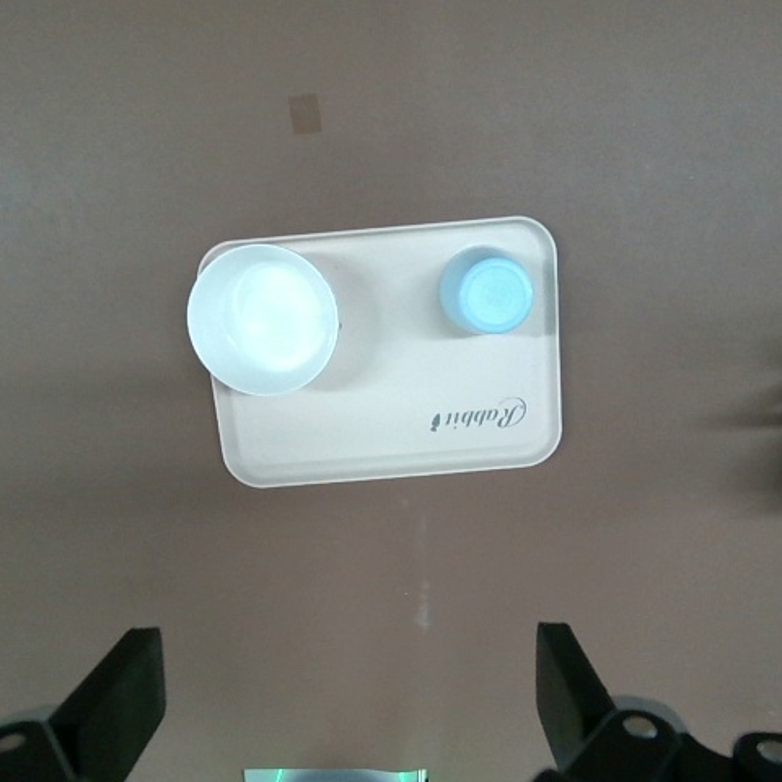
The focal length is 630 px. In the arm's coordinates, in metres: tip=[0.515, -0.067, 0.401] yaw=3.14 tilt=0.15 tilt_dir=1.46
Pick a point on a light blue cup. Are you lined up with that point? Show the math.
Light blue cup: pixel (483, 285)
Where the gripper would land: (388, 361)
Offset right in the picture ≈ 0.071 m
Offset up in the picture ≈ 0.071 m
Picture right, in the arm's axes = (cos(yaw), sin(yaw)) = (cos(3.14), sin(3.14)) = (-1.000, 0.002)
Picture up, in the arm's axes = (-sin(yaw), cos(yaw)) = (-0.002, -1.000)
Move = offset right × picture right + offset up × picture up = 0.071 × (-1.000, 0.002) + 0.071 × (-0.002, -1.000) = (-0.071, -0.071) m
New position = tip + move = (0.515, -0.067) + (-0.071, -0.071) = (0.444, -0.138) m
Length of the move = √((-0.071)² + (-0.071)²) = 0.100 m
Lined up (within 0.02 m)? 0.100 ≥ 0.02, so no
